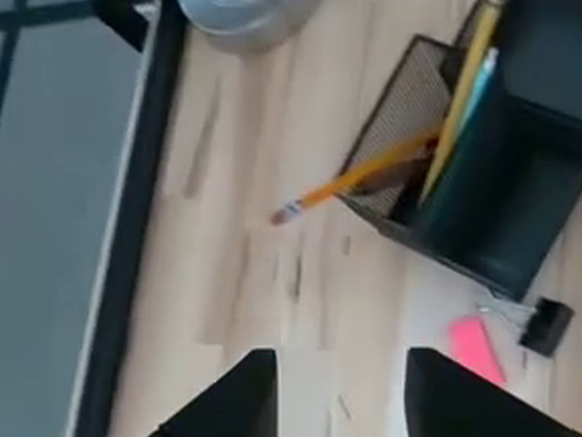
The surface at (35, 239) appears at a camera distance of 179.6 cm.
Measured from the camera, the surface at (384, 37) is 50.5 cm away.
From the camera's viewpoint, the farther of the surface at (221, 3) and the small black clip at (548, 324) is the surface at (221, 3).
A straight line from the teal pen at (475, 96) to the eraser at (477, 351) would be 15.7 cm long.
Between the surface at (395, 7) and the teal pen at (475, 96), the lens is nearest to the teal pen at (475, 96).
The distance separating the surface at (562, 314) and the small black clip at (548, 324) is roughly 1.1 cm.
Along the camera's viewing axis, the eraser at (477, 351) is 40.4 cm out.
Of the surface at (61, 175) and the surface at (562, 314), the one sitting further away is the surface at (61, 175).
